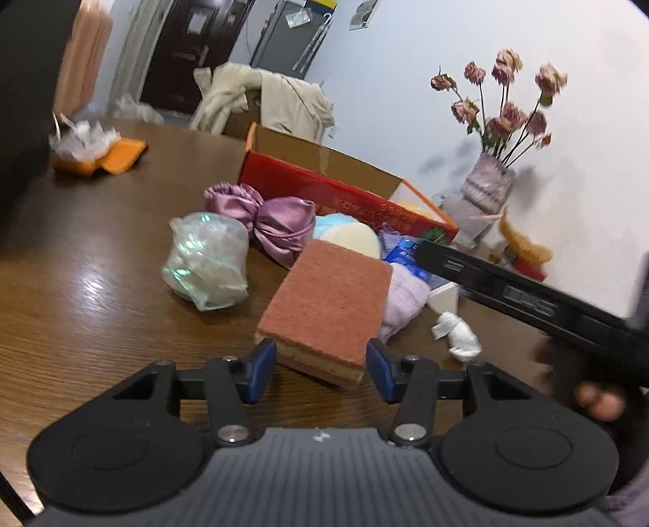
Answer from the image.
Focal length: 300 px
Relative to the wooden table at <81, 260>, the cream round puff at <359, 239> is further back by 9.6cm.
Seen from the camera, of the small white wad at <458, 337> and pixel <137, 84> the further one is pixel <137, 84>.
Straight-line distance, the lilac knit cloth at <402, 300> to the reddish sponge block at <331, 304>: 8.6cm.
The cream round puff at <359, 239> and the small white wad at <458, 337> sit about 14.2cm from each other.
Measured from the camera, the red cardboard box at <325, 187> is 35.9cm away.
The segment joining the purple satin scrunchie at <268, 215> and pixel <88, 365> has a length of 19.5cm.
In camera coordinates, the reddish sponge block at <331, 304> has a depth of 19.1cm.
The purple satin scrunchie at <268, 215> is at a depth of 27.0cm.
